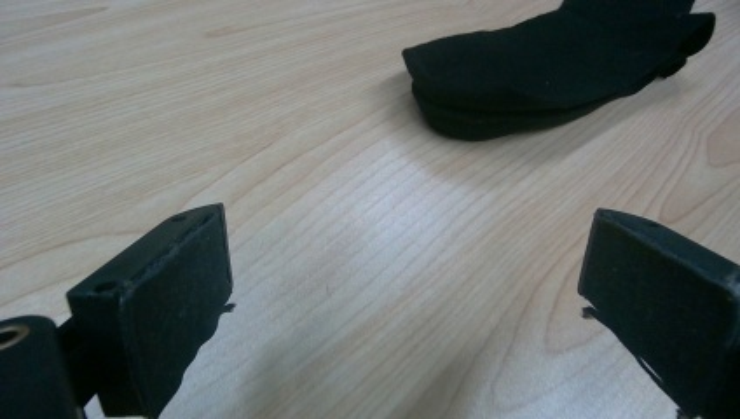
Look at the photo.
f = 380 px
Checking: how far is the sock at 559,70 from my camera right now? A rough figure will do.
Maybe 21 cm.
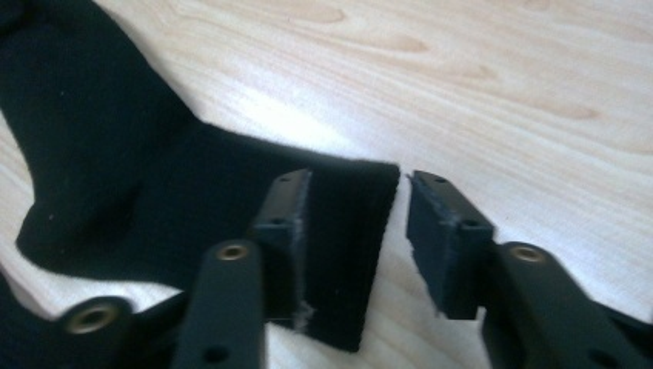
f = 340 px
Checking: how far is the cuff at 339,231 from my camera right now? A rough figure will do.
Maybe 12 cm.
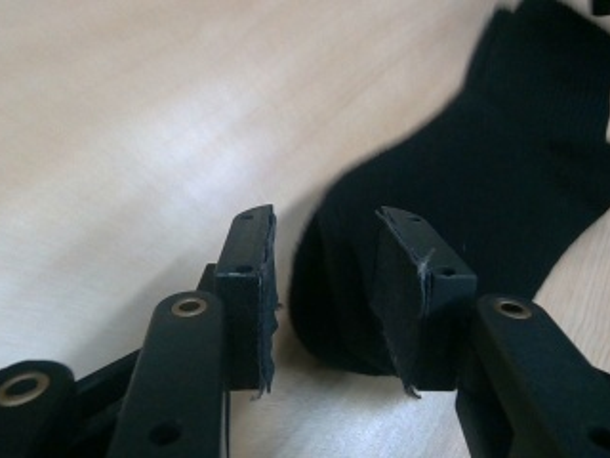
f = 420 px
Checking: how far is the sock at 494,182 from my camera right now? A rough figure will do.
Maybe 20 cm.
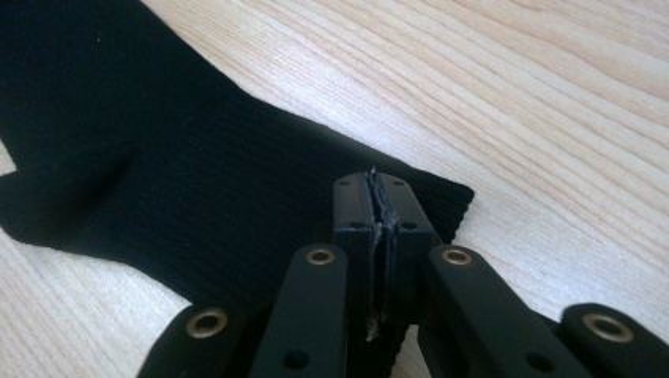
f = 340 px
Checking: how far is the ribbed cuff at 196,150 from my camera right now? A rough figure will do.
Maybe 11 cm.
